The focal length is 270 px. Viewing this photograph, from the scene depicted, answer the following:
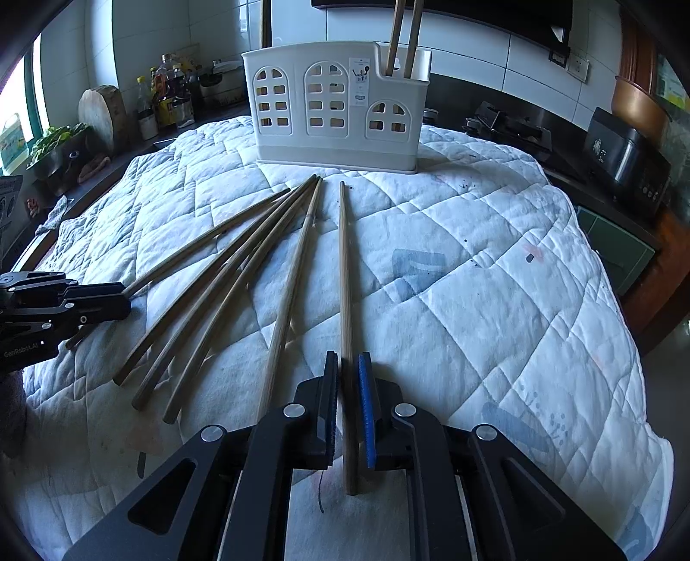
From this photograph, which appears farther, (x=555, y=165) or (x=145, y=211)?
(x=555, y=165)

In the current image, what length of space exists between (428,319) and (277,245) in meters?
0.116

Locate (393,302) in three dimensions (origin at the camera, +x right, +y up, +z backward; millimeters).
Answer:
(29, -5, -156)

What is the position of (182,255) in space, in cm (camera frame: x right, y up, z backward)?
(-12.5, 3.0, -17.8)

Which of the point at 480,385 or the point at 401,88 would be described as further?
the point at 401,88

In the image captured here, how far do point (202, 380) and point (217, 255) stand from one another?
0.325ft

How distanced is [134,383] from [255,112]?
0.945ft

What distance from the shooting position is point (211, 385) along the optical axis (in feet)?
0.390

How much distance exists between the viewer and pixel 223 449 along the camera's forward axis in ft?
0.192

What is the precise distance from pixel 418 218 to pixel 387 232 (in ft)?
0.117

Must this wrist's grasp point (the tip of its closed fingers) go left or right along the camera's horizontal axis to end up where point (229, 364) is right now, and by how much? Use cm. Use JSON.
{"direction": "left", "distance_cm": 6.1}

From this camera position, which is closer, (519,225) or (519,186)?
(519,225)

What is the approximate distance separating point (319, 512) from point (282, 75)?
1.104 ft

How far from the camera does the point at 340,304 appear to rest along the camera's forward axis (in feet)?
0.508

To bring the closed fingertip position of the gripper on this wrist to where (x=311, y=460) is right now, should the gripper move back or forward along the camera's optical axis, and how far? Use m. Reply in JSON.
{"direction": "back", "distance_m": 0.067}

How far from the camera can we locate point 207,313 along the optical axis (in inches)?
5.75

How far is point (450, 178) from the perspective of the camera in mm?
262

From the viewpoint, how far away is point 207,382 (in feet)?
0.392

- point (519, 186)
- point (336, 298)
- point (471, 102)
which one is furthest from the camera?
point (471, 102)

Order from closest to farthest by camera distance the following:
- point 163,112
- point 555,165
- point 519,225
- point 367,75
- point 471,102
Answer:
1. point 367,75
2. point 519,225
3. point 555,165
4. point 163,112
5. point 471,102

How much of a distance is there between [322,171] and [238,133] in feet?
0.830

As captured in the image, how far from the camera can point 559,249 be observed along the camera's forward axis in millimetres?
192

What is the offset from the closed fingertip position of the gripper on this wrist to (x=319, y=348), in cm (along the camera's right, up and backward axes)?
(-1.4, 0.8, -0.7)

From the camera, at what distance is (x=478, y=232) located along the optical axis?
0.658 ft

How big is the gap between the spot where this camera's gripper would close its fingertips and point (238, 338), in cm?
6.2

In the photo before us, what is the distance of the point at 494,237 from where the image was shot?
19.8cm

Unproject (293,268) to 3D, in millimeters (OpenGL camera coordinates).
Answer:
(-32, 17, -169)
